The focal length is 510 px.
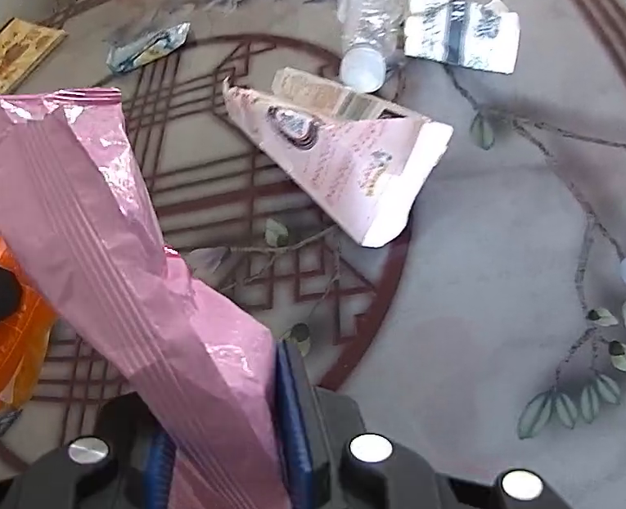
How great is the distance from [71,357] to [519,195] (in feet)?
1.056

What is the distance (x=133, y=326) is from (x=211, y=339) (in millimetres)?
19

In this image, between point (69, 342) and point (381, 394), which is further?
point (69, 342)

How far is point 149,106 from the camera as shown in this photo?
1.457ft

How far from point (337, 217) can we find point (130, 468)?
0.238 metres

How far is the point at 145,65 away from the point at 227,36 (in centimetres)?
9.7

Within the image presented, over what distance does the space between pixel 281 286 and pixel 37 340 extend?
168 millimetres

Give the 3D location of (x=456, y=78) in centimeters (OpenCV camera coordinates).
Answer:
(11.1, -12.8, 35.1)

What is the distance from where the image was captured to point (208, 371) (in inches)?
3.50

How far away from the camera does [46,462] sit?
0.069m

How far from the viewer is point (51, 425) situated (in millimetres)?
306

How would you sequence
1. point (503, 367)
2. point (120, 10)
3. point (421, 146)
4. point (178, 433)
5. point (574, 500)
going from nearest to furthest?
1. point (178, 433)
2. point (574, 500)
3. point (503, 367)
4. point (421, 146)
5. point (120, 10)

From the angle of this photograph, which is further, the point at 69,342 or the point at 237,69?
the point at 237,69

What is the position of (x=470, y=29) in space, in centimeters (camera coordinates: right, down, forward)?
(11.7, -15.6, 32.1)

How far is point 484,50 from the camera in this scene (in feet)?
1.063

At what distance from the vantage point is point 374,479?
7.7 cm

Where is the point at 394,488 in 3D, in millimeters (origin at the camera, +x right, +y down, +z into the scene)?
(14, 37, 73)

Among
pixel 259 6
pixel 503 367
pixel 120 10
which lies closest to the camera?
pixel 503 367

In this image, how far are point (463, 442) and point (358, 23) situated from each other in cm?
30.2

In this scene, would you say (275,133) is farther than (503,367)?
Yes

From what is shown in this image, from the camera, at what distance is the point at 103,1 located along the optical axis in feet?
2.011

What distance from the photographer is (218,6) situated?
19.62 inches

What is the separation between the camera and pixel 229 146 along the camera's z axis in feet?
1.264
